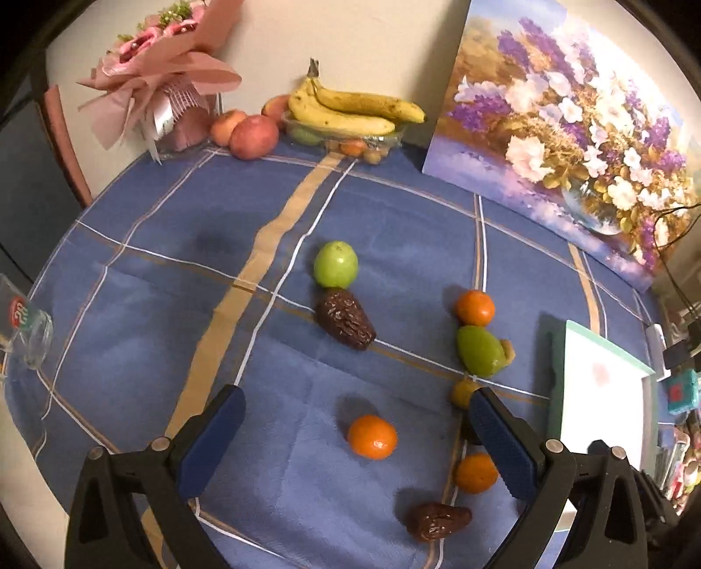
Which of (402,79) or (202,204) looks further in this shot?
(402,79)

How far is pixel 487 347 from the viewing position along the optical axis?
20.7cm

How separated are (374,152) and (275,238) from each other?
209mm

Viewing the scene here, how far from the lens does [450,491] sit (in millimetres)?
173

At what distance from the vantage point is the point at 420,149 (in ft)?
1.36

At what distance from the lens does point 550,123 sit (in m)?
0.24

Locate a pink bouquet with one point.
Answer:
(167, 78)

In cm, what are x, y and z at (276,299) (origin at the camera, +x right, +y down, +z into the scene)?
(-7.1, -0.7, 23.7)

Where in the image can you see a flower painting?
(570, 131)

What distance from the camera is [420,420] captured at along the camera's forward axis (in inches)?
7.95

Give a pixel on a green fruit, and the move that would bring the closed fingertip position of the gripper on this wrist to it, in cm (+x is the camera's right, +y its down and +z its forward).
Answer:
(336, 264), offset (-1.4, -7.0, 8.7)

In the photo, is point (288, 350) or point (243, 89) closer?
point (288, 350)

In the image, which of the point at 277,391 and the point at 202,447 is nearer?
the point at 202,447

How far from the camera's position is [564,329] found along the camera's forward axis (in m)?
0.23

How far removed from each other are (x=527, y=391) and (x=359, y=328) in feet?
0.61

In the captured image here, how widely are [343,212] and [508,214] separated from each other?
26.3 cm

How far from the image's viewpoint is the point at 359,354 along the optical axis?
0.22m

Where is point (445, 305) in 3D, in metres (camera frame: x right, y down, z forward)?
(0.091, -0.002, 0.257)

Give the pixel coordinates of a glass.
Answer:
[31, 333]

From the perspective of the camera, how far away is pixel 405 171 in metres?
0.37

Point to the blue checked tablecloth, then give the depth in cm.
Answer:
[132,306], 21.1 cm

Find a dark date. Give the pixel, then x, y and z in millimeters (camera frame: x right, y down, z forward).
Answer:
[345, 320], at (-7, 10, 212)

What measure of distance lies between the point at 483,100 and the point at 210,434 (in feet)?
1.45
